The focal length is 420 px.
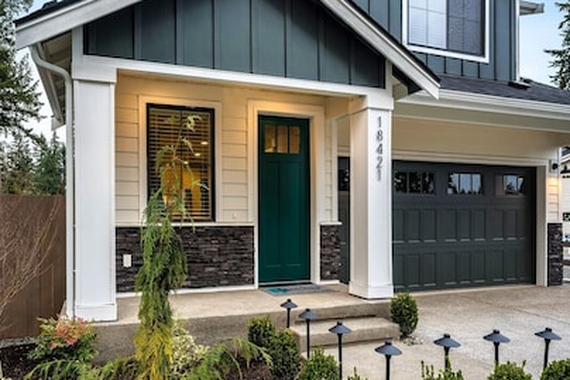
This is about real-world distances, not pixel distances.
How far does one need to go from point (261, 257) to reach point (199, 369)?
12.0 ft

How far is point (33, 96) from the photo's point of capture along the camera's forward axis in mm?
19903

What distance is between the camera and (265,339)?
3795 millimetres

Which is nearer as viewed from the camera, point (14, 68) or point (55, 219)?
point (55, 219)

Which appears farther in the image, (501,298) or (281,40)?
(501,298)

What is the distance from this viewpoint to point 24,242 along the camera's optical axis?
4707 mm

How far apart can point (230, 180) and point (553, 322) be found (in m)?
5.00

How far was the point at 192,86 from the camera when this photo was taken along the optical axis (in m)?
5.90

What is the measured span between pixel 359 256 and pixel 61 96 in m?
5.02

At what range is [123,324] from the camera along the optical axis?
13.0 feet

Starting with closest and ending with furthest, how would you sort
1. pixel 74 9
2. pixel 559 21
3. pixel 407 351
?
1. pixel 74 9
2. pixel 407 351
3. pixel 559 21

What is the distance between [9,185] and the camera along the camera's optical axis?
718 inches

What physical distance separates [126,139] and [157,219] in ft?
10.6

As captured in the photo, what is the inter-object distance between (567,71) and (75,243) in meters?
30.7

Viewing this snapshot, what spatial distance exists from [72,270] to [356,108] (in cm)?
401

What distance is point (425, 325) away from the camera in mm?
5798

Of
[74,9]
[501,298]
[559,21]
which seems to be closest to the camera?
[74,9]

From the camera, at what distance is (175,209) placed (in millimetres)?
2678

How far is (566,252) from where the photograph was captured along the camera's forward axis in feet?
56.7

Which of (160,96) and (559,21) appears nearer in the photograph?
(160,96)

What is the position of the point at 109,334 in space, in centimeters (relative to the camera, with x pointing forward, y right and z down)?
(390, -172, 141)

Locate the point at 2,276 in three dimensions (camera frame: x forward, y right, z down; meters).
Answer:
(4.57, -3.29, 1.00)

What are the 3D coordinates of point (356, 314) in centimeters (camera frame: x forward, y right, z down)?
(523, 86, 154)
